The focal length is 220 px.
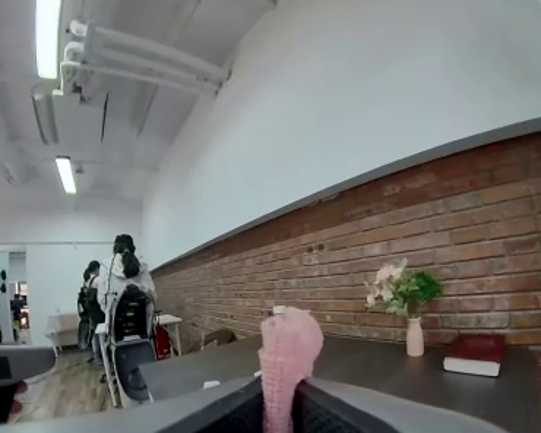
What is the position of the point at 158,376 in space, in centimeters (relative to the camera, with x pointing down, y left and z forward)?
(54.6, 41.2, 59.9)

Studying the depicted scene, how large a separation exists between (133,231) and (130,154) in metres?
1.91

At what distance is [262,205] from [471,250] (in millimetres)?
1013

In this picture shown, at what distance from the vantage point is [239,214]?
1.45 metres

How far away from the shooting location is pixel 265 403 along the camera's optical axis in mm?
74

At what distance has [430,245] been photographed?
69.3cm

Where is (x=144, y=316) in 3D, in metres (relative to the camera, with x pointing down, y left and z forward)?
(0.707, 0.963, 1.399)

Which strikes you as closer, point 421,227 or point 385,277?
point 385,277

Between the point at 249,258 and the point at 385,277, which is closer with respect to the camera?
the point at 385,277

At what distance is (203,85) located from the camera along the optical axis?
1.88 metres

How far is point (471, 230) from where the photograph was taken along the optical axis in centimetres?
59.1

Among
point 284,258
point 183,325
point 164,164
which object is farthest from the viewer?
point 164,164

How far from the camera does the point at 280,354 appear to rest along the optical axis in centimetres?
8.2

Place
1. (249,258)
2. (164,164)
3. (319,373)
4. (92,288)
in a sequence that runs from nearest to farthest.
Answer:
(319,373), (249,258), (92,288), (164,164)

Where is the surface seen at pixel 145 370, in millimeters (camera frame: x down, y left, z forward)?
(566, 497, 645)

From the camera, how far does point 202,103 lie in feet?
7.45

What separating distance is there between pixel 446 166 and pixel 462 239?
0.27m

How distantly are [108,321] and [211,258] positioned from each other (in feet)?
3.42

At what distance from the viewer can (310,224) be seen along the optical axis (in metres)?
1.16

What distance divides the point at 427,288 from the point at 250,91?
5.197ft

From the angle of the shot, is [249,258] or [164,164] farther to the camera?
[164,164]

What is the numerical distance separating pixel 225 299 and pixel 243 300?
0.951 ft

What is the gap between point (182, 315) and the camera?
267.9cm
